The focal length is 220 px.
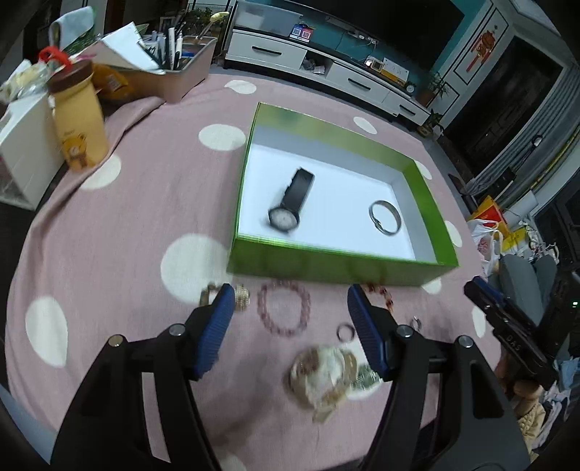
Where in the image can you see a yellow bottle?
(80, 130)

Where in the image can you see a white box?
(22,152)

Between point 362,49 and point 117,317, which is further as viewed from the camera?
point 362,49

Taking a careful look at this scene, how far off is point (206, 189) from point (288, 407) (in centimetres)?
24.5

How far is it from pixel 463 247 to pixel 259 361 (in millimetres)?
480

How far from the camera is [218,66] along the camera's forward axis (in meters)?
1.40

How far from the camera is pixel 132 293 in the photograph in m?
0.16

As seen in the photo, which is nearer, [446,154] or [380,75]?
[380,75]

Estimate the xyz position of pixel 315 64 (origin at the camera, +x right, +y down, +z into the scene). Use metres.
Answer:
(0.220, -1.400, 1.503)

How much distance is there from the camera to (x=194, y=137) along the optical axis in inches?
11.17

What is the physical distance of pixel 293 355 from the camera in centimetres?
18.2

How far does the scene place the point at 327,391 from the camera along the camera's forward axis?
5.85 inches

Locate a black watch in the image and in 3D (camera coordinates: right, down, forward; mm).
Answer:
(290, 203), at (1, -26, 221)

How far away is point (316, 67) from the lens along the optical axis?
4.946ft

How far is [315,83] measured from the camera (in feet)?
5.25

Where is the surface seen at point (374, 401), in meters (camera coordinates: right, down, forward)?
(0.092, 0.186, 0.174)

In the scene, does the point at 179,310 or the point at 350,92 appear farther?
the point at 350,92

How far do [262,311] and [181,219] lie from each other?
0.12m

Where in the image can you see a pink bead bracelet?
(285, 312)

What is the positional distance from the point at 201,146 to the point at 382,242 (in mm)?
287

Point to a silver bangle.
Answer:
[385, 217]

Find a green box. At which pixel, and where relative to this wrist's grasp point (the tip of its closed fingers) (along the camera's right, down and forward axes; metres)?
(326,266), offset (0.032, -0.002, 0.060)

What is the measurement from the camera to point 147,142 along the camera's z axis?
250mm
